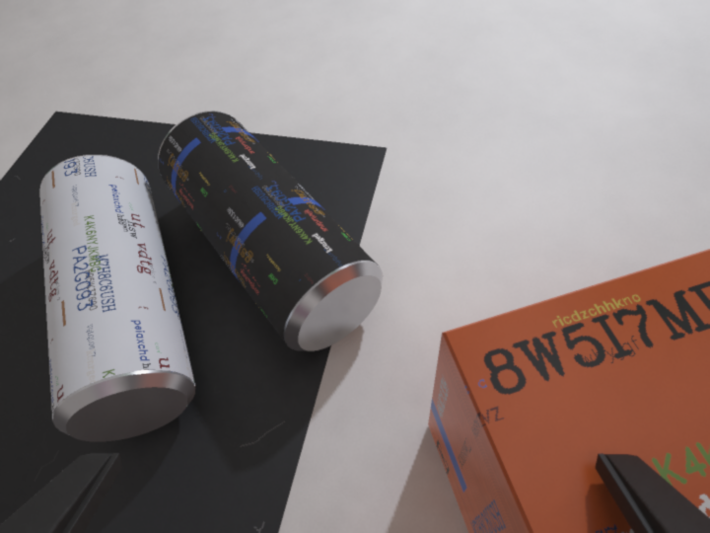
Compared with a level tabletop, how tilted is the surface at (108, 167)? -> Roughly 36 deg.
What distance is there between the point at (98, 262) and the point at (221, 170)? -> Roughly 6.7 centimeters.
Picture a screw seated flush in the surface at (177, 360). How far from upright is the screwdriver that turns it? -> Roughly 71 deg.
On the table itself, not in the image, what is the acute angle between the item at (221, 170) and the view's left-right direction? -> Roughly 53 deg.
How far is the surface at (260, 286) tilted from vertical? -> Roughly 33 deg.
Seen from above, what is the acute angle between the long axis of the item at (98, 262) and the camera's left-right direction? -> Roughly 68 deg.
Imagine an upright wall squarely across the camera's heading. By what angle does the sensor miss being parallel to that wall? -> Roughly 57 deg.
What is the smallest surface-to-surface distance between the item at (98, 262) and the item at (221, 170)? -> Roughly 0.8 centimeters.
